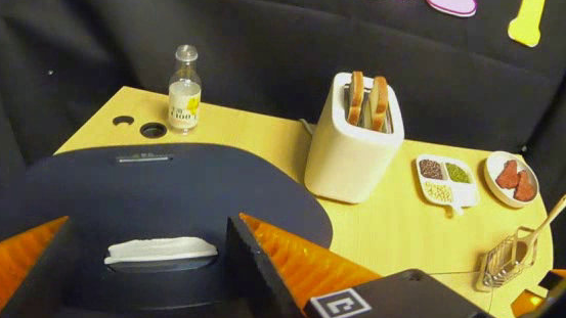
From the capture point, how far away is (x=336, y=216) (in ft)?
1.87

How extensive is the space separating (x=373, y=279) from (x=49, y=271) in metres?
0.12

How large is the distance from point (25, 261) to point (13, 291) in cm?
2.4

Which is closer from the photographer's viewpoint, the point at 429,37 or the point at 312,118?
the point at 429,37

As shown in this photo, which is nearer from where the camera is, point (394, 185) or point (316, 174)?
point (316, 174)

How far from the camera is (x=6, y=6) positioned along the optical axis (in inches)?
20.34

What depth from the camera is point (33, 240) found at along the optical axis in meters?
0.11

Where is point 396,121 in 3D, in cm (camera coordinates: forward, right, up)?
(52.9, 19.5, 5.8)

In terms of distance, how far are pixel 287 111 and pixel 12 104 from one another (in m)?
0.78

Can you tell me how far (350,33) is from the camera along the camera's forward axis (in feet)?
2.19

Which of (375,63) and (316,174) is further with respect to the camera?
(375,63)

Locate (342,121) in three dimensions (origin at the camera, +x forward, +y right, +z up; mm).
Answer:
(505, 94, 61)

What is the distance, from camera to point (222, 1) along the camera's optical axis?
0.61 meters

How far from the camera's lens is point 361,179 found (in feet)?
1.78

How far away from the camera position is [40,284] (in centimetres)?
8.6

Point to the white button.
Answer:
[160, 250]

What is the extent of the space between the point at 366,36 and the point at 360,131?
32.0 cm

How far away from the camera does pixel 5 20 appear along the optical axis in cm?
53.9
